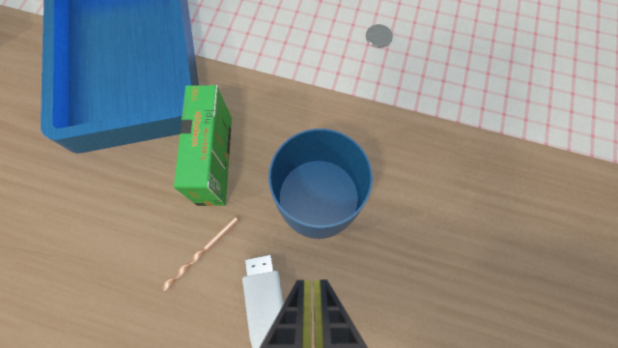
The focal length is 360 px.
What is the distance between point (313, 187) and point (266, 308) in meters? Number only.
0.07
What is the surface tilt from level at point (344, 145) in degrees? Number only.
90
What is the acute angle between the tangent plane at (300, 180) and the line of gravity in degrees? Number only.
90
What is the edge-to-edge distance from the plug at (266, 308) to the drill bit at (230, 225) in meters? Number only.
0.02
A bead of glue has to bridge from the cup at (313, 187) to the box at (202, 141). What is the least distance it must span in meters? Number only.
0.03
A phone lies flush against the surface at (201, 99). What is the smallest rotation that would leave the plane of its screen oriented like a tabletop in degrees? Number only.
0
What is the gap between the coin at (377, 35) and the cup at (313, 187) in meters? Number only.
0.09
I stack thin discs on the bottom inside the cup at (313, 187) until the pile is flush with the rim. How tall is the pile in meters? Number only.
0.04
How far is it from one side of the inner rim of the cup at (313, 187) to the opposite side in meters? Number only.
0.05
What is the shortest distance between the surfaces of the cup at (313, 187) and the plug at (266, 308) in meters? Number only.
0.02
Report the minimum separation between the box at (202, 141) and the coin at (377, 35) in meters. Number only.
0.11
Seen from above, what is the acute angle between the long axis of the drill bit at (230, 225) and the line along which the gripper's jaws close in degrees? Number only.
45
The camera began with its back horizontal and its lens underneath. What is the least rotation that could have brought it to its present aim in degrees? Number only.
18
